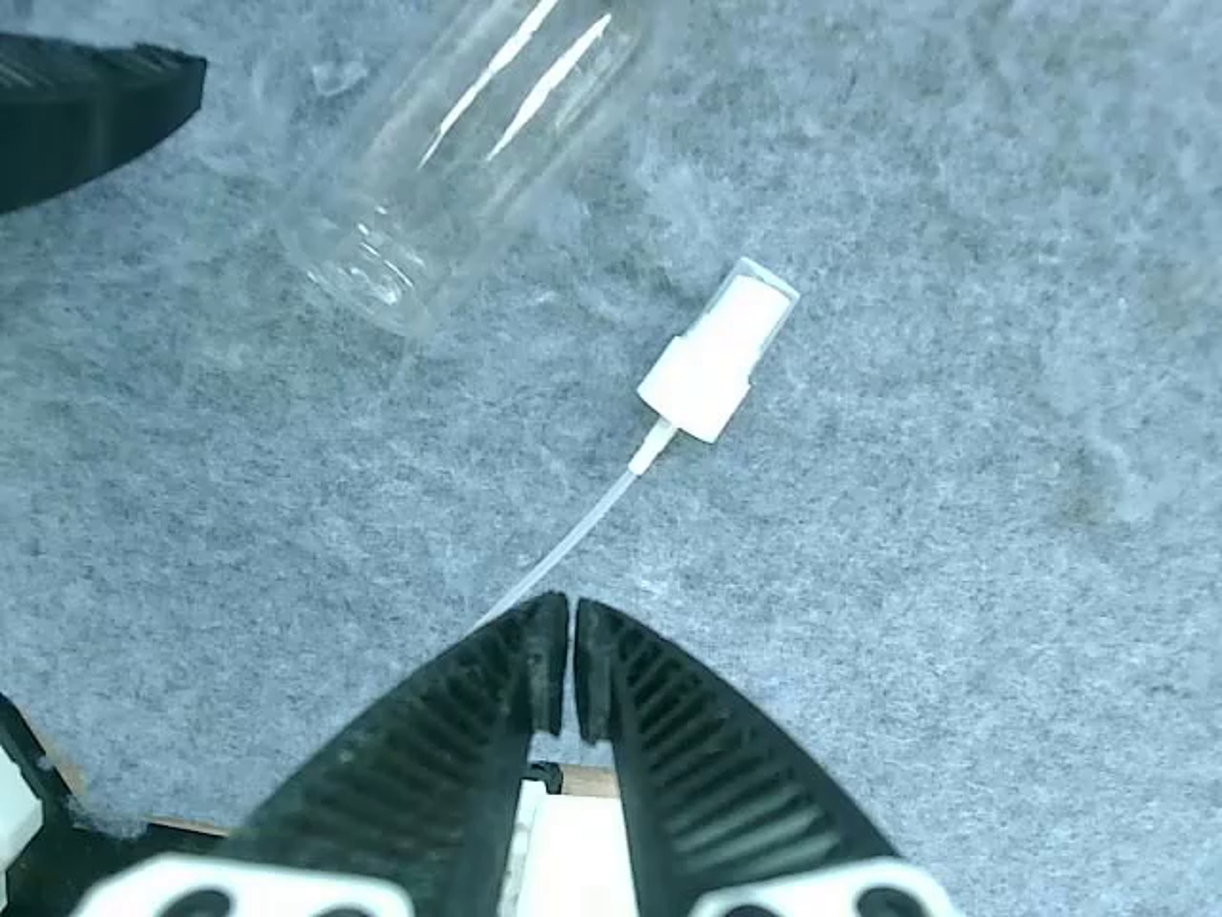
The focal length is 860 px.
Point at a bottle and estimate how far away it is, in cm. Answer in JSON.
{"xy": [451, 148], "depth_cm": 20.2}
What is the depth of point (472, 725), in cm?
9.9
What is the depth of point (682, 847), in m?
0.084
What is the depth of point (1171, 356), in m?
0.214
